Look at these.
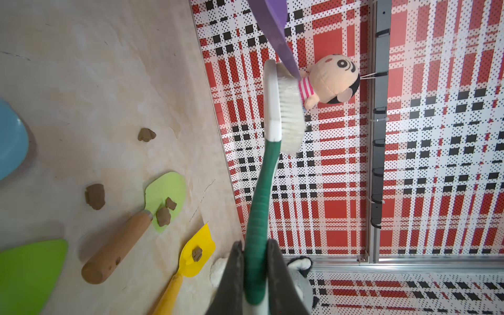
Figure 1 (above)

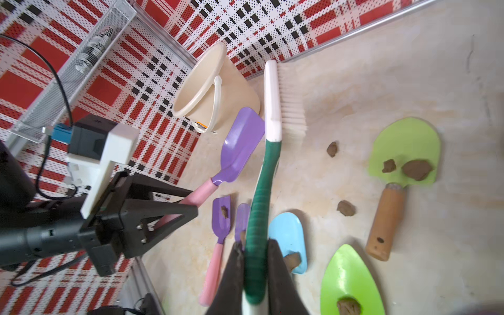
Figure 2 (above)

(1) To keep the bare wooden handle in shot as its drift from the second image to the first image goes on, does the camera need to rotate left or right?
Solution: Left
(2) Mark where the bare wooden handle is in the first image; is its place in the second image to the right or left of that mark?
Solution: Right
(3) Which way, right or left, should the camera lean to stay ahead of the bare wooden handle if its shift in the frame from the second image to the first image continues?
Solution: Left
